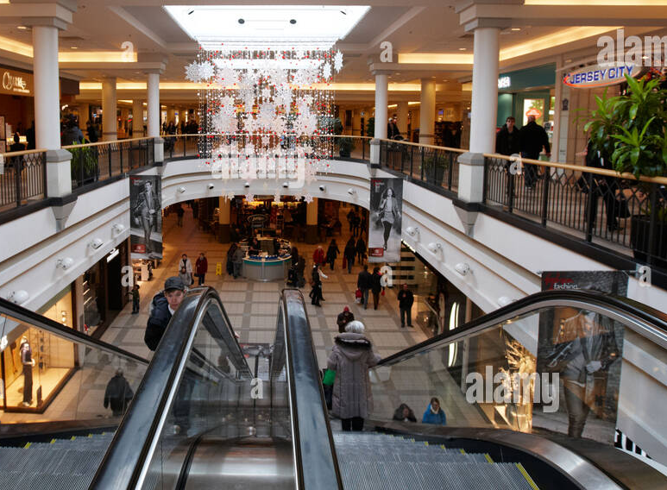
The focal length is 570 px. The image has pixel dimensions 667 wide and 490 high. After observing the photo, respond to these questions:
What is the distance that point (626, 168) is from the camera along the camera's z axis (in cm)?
602

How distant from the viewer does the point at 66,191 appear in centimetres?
950

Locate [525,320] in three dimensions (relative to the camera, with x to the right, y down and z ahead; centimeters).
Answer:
(133, 52, 428)

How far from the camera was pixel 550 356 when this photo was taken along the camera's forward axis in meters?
4.50

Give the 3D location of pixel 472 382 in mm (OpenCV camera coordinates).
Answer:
(1240, 1245, 5549)

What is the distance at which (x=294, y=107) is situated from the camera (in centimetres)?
1519

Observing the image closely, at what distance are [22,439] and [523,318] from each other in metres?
3.47

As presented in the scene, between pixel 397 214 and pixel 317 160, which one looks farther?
pixel 317 160

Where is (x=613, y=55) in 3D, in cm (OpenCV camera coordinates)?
(622, -431, 1353)

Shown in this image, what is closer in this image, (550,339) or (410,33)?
(550,339)

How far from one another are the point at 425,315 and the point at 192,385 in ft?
43.3

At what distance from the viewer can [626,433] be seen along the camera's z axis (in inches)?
130

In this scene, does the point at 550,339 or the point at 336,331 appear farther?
the point at 336,331

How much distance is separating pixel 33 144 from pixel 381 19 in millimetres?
11056

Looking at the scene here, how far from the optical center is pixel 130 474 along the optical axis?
61.7 inches

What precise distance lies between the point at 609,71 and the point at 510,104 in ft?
20.4

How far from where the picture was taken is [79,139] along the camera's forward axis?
40.4 feet

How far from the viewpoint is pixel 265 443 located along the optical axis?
12.9 ft

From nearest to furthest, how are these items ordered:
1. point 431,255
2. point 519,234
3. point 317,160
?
point 519,234, point 431,255, point 317,160

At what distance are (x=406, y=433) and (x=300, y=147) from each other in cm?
1328

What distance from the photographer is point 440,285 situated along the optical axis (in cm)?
1552

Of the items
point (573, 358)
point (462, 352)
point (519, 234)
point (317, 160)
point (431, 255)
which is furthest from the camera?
point (317, 160)

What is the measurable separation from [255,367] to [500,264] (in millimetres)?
4099
